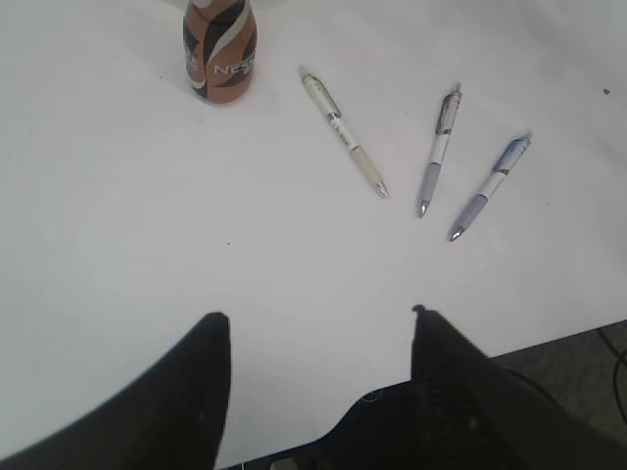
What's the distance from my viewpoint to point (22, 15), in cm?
42.5 centimeters.
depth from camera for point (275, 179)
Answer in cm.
About 43.5 centimeters from the camera.
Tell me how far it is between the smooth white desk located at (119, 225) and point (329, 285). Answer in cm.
It comes to 18.4 centimeters.
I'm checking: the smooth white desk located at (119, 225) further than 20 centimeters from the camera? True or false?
true
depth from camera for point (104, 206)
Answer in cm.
Point (104, 206) sits about 40.1 centimeters away.
